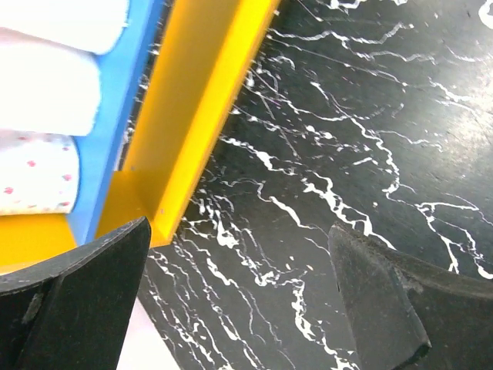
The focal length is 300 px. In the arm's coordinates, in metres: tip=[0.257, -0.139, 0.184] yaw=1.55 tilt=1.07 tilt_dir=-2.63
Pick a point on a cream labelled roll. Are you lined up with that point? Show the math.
Cream labelled roll: pixel (38, 162)
Going straight down, the gripper lands at: (368, 205)
Error right in the picture ≈ -0.323 m
Error up in the picture ≈ 0.044 m
Picture right, in the arm's axes = (cos(yaw), sin(yaw)) = (cos(1.55), sin(1.55)) = (0.021, 1.000)
Picture up, in the arm's axes = (-sin(yaw), cos(yaw)) = (-1.000, 0.021)
Move = error right × picture right + error up × picture up = -0.323 × (0.021, 1.000) + 0.044 × (-1.000, 0.021) = (-0.051, -0.322) m
Target = tip + move = (0.257, -0.139) + (-0.051, -0.322) = (0.206, -0.461) m
Distance to move = √((-0.051)² + (-0.322)²) = 0.326 m
Lined up (within 0.02 m)? 0.326 ≥ 0.02, so no
